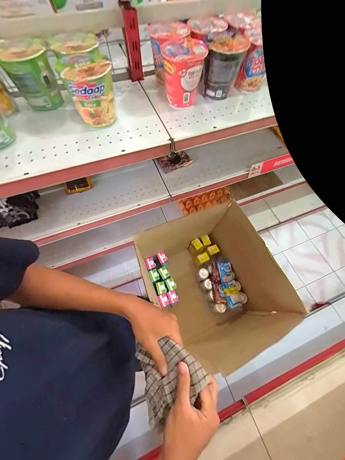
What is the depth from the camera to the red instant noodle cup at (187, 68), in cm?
44.8
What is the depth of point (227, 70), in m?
0.420
